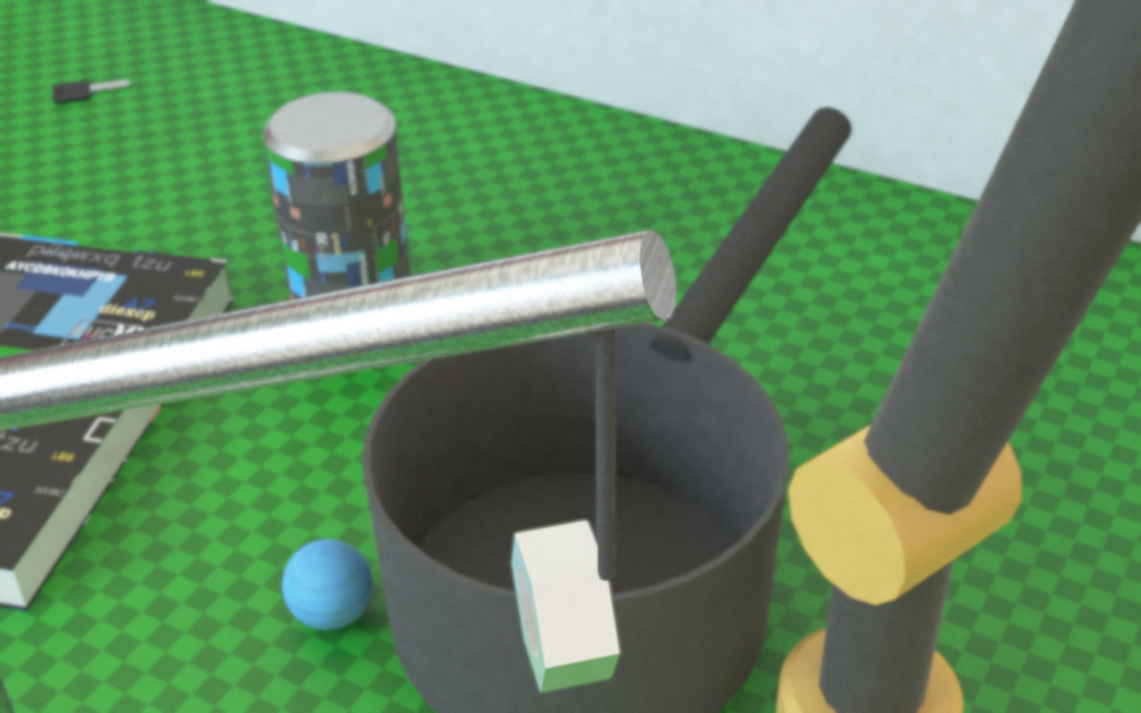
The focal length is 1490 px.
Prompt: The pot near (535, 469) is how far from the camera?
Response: Roughly 71.0 cm

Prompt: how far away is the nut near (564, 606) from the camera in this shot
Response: Roughly 26.1 cm

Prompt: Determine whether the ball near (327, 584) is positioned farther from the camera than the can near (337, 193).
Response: No

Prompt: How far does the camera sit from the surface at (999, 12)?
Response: Roughly 82.9 cm

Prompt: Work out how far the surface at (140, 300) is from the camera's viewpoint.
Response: Roughly 79.2 cm

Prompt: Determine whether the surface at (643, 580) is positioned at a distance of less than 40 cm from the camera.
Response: No

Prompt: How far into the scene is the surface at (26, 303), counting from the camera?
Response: Roughly 79.2 cm

